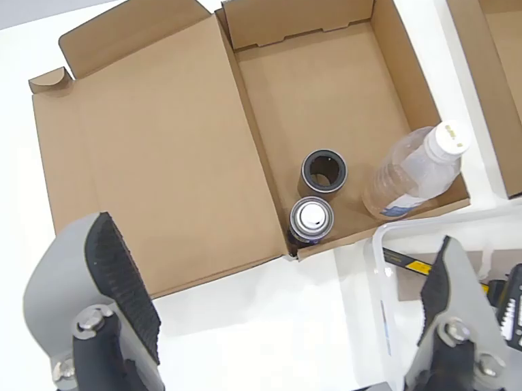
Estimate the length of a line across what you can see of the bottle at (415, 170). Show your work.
True size ≈ 5.9 cm
Edges: (397, 143), (433, 197)
Apparent size = sqrt((433 - 397)^2 + (197 - 143)^2) = 65 px
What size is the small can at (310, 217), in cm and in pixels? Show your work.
True size ≈ 4.9 cm
Edges: (310, 196), (310, 245)
Apparent size = 245 - 196 = 49 px
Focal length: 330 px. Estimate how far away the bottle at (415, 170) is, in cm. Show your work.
Depth = focal length * true size / apparent size = 330 * 5.9 / 65 = 30.0 cm
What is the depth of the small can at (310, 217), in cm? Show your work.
Depth = focal length * true size / apparent size = 330 * 4.9 / 49 = 33.0 cm
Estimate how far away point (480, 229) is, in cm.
42.8
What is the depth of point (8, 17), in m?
1.31
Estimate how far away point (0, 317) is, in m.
0.40
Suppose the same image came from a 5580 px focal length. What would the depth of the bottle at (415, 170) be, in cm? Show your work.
Depth = focal length * true size / apparent size = 5580 * 5.9 / 65 = 506.5 cm
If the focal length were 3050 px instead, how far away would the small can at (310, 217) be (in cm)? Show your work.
Depth = focal length * true size / apparent size = 3050 * 4.9 / 49 = 305.0 cm
